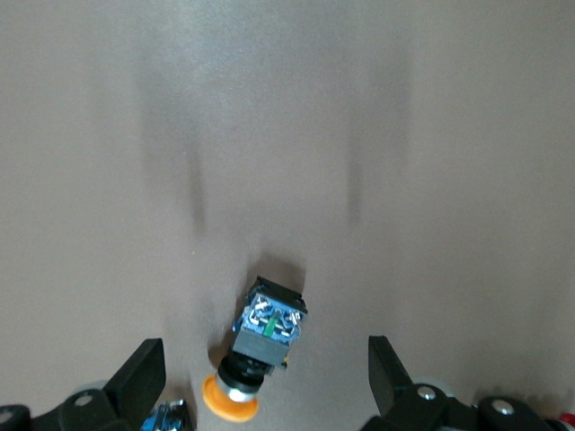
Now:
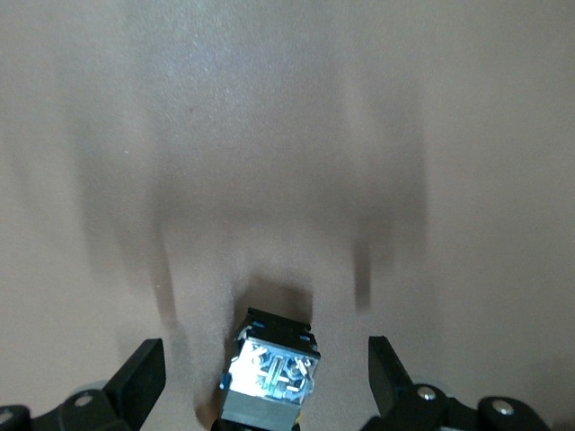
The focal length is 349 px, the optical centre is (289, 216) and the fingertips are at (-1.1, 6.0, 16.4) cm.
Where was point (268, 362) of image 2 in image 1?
[270, 312]
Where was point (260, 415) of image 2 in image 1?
[260, 350]
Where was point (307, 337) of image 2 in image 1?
[299, 301]
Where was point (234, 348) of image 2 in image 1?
[246, 302]
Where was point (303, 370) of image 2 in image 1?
[294, 321]
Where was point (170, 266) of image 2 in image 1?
[203, 240]
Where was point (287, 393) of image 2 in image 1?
[280, 337]
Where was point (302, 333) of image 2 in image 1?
[295, 297]
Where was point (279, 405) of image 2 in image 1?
[274, 344]
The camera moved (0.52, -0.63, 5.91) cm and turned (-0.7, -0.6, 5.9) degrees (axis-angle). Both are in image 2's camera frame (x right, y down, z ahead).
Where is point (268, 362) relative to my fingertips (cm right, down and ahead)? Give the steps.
Same point in image 1: (270, 312)
Lens distortion: small
Without the rotation = (270, 312) rotated by (0.7, 0.6, -5.9) degrees = (283, 309)
Parallax in y = 309 - 362 = -53 px
Pixels from centre = 309 - 216 = 93 px
Depth = (focal length * move down - pixels from centre * move ahead) / parallax = (349 * (-0.63) - 93 * 5.91) / (-53) = (-219.87 - 549.63) / (-53) = -769.5 / (-53) = 14.5 cm
Right of the camera = (x - centre x) * depth / focal length = (268 - 289) * 14.5 / 349 = -0.9 cm
Down from the camera = (y - centre y) * depth / focal length = (362 - 216) * 14.5 / 349 = 6.1 cm
From the fingertips = (right, down, depth) - fingertips = (-0.9, 6.1, 14.5) - (-1.1, 6.0, 16.4) = (0.2, 0.1, -1.9) cm
Between the fingers? yes
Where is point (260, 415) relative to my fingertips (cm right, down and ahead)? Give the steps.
Same point in image 1: (260, 350)
Lens distortion: small
Without the rotation = (260, 350) rotated by (0.7, 0.6, -5.9) degrees = (277, 347)
Parallax in y = 347 - 415 = -68 px
Pixels from centre = 347 - 216 = 131 px
Depth = (focal length * move down - pixels from centre * move ahead) / parallax = (349 * (-0.63) - 131 * 5.91) / (-68) = (-219.87 - 774.21) / (-68) = -994.08 / (-68) = 14.6 cm
Right of the camera = (x - centre x) * depth / focal length = (260 - 289) * 14.6 / 349 = -1.2 cm
Down from the camera = (y - centre y) * depth / focal length = (415 - 216) * 14.6 / 349 = 8.3 cm
From the fingertips = (right, down, depth) - fingertips = (-1.2, 8.3, 14.6) - (-1.1, 6.0, 16.4) = (-0.1, 2.3, -1.8) cm
Between the fingers? no
